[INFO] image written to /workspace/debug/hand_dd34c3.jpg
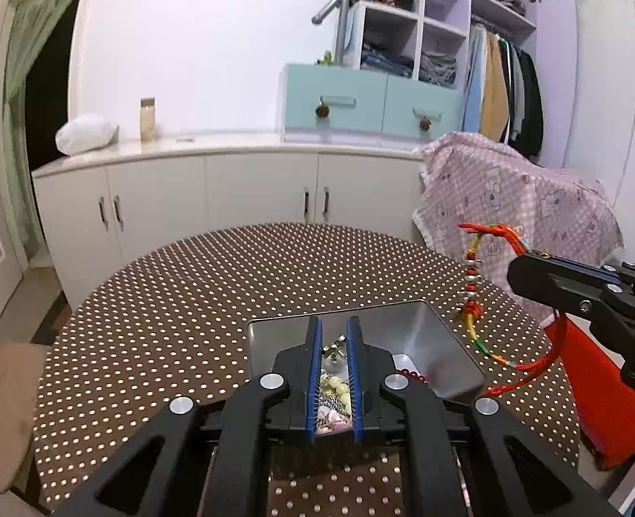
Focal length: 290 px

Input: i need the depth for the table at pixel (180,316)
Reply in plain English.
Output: About 0.281 meters from the camera.
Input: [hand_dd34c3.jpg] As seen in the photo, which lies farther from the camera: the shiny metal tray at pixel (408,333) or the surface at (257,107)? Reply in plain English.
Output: The surface at (257,107) is further away.
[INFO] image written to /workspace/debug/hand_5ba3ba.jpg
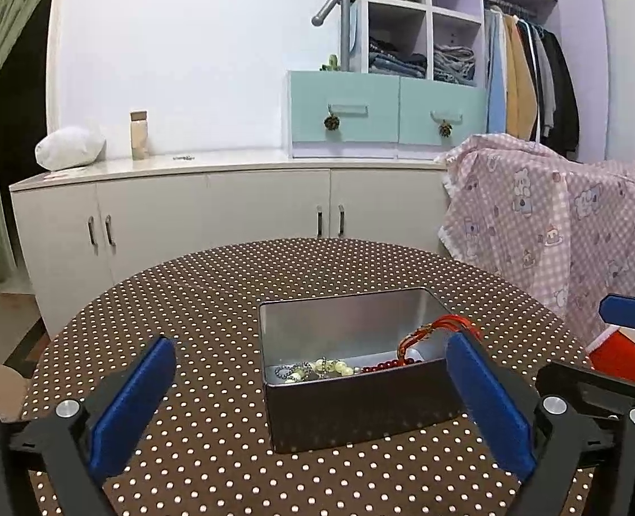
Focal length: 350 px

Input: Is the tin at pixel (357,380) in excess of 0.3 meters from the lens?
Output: No
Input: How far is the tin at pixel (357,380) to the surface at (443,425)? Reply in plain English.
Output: Close to 0.096 meters.
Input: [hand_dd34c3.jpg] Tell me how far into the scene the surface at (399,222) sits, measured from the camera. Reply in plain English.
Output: That's 1.106 meters.
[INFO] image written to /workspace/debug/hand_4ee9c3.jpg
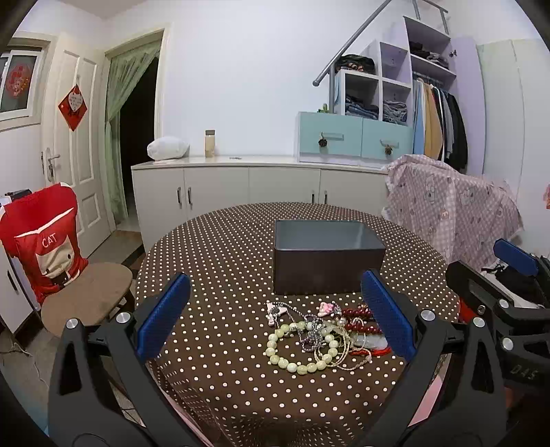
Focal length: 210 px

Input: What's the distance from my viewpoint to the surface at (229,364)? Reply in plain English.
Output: It's 0.153 meters away.
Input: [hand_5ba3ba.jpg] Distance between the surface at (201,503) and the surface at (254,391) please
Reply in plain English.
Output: Around 0.107 meters, point to point.
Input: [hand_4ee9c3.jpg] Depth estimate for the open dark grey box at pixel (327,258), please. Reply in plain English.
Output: 0.236 meters.
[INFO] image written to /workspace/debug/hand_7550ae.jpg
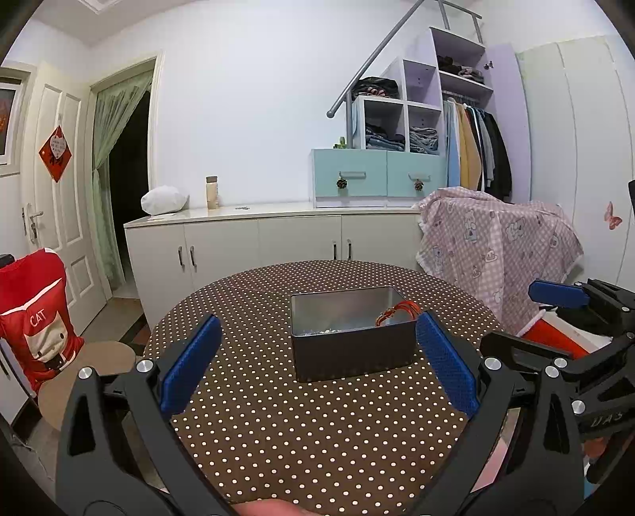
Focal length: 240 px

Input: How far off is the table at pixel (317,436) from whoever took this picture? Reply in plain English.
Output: 0.169 meters or so.
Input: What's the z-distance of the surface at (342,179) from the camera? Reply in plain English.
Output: Depth: 1.139 meters.
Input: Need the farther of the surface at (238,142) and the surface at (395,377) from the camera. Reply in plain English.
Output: The surface at (238,142), I'd say.
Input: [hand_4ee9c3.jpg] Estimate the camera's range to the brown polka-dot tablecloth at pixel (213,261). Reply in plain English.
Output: The depth is 0.318 meters.
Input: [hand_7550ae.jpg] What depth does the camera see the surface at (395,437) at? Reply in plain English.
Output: The surface at (395,437) sits about 0.161 meters away.
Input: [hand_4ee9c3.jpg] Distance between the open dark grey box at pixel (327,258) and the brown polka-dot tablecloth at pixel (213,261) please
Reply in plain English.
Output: ~0.179 meters
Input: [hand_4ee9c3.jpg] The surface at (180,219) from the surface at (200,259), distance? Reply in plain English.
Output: Around 0.974 meters, point to point.
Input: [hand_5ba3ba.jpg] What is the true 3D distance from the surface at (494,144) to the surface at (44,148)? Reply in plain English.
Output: Just about 1.705 meters.
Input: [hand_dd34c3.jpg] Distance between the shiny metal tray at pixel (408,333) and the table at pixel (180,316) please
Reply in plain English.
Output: Somewhere around 0.225 meters.
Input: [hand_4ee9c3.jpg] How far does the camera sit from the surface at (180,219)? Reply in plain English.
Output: That's 1.186 meters.
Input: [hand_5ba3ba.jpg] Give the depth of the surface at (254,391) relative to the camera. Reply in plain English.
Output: The surface at (254,391) sits about 0.257 meters away.
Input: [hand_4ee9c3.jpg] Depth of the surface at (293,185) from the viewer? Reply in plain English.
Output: It's 1.112 meters away.
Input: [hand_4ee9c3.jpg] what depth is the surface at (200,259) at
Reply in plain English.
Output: I'd say 0.324 meters.
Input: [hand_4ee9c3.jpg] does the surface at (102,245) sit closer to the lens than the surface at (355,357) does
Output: No
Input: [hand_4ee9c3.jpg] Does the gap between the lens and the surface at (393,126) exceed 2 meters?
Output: No
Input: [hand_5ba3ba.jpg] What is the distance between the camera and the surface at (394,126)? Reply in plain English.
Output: Depth: 1.099 meters.
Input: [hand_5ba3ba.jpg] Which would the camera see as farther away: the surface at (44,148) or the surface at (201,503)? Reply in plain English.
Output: I think the surface at (44,148).
